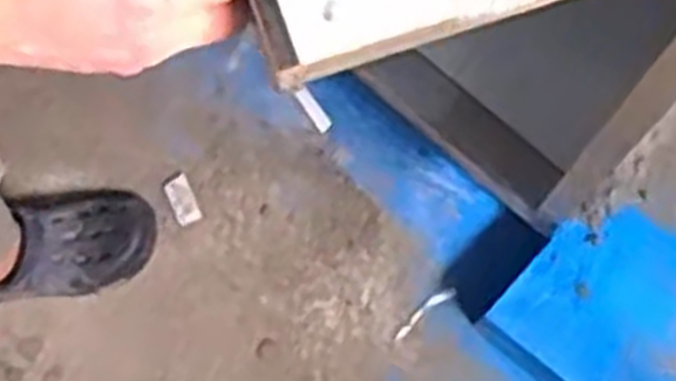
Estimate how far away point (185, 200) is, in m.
1.343
